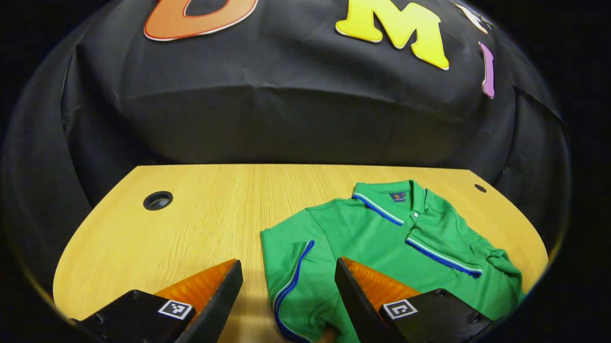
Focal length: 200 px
**Tell me which of point 217,150 and point 264,314 sits nearer to the lens.**
point 264,314

**Can you tell me whether point 319,246 or point 293,75 is closer to the camera?**
point 319,246

**Could you estimate how far point 369,301 is from the camera, in inches?**
3.0 in

**Distance from camera: which is greater, point 216,257 or point 351,108?**
point 351,108

